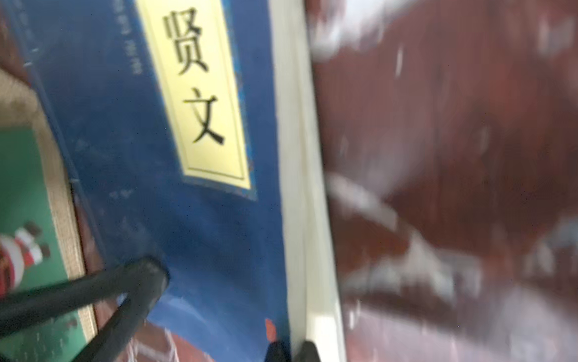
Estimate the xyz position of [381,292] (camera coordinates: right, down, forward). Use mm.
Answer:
(27, 30, 98)

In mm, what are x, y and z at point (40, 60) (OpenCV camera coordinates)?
(-97, -44, 129)

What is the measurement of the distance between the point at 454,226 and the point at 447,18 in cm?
4.3

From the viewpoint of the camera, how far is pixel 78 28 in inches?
4.24

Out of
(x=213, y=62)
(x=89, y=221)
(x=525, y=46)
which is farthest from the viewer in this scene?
(x=89, y=221)

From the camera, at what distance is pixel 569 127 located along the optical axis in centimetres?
6.1

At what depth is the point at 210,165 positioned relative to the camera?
0.311 ft

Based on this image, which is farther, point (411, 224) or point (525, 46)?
point (411, 224)

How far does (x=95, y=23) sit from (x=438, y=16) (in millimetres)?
98

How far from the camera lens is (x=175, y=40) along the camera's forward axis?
3.36 inches

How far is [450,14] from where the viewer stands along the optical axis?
0.063m

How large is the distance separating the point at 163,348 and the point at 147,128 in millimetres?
143

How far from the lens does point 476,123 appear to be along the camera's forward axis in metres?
0.068

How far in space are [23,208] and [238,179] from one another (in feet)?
0.537

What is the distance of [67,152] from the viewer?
148 mm

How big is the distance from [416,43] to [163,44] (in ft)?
0.209

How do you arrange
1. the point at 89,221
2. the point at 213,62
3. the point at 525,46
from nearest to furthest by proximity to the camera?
the point at 525,46
the point at 213,62
the point at 89,221

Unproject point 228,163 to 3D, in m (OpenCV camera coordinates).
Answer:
(-0.016, -0.005, 0.090)

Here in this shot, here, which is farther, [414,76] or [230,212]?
[230,212]

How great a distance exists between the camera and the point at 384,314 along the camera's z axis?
101 mm

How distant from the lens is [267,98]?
0.076 metres

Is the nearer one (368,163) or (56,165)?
(368,163)

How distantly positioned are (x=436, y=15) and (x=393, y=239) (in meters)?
0.051
